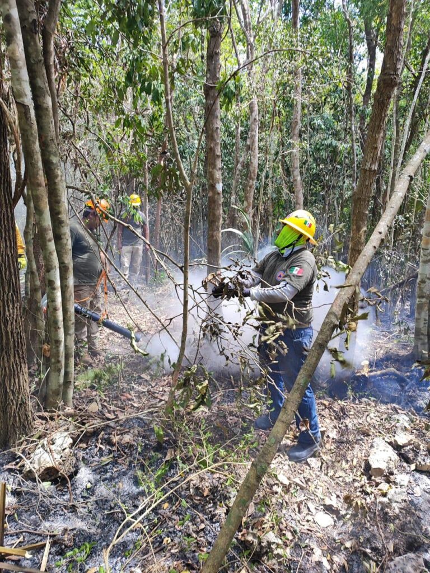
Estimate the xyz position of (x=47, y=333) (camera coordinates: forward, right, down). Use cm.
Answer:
(396, -183, 51)

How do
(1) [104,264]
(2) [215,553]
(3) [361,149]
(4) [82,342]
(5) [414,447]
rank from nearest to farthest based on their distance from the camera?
1. (2) [215,553]
2. (5) [414,447]
3. (1) [104,264]
4. (4) [82,342]
5. (3) [361,149]

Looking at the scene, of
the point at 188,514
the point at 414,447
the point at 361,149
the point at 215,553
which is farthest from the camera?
the point at 361,149

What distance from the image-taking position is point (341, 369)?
4590 millimetres

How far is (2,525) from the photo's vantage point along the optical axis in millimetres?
1912

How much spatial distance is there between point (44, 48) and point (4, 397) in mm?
2600

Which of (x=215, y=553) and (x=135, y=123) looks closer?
(x=215, y=553)

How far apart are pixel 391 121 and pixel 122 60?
696 cm

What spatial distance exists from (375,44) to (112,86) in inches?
254

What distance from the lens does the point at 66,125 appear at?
7.65 metres

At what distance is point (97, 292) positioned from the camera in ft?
17.6

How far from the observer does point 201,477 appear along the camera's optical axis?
9.11 ft

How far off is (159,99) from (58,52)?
3.70ft

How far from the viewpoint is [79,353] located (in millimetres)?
4605

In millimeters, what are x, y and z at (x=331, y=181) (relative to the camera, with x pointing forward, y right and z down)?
(10750, 3445, -3113)

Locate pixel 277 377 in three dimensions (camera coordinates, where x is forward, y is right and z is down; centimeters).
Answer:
(351, 61, 89)

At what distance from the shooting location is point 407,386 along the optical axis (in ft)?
14.4

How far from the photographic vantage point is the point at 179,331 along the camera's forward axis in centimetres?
535

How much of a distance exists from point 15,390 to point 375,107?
12.4 feet

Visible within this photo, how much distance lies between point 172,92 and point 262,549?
3566 mm

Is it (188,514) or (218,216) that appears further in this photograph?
(218,216)

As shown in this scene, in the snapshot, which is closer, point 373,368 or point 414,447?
point 414,447

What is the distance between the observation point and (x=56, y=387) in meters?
3.04
